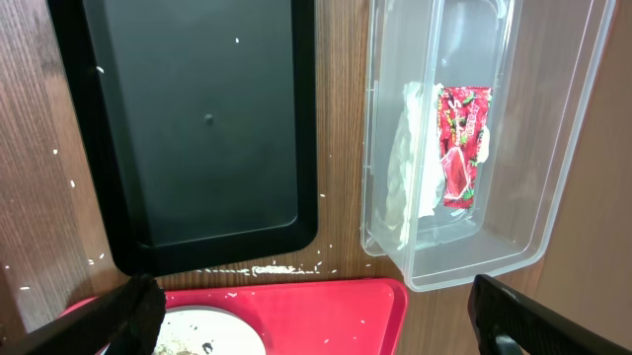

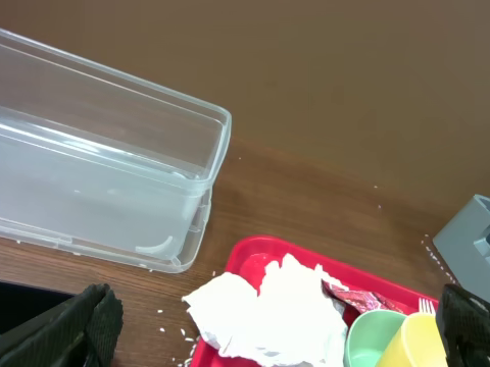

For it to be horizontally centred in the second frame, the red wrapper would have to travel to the left.
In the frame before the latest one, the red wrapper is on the right.
